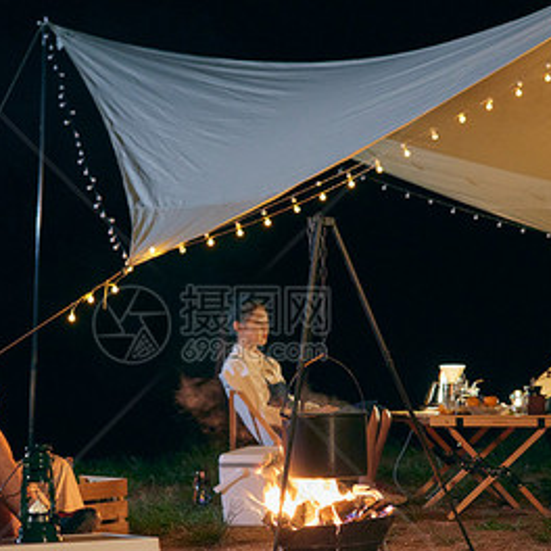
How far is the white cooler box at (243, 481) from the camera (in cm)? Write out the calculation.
Opposite edges: (248, 446), (248, 527)
True size: about 35.5 cm
Size in the image = 527 - 446 = 81 px
Focal length: about 1380 px
Depth = focal length * true size / size in the image = 1380 * 35.5 / 81 = 604.8 cm
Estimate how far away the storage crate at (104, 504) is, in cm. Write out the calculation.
Opposite edges: (102, 475), (102, 532)
True size: about 20.4 cm
Size in the image = 532 - 475 = 57 px
Depth = focal length * true size / size in the image = 1380 * 20.4 / 57 = 493.9 cm
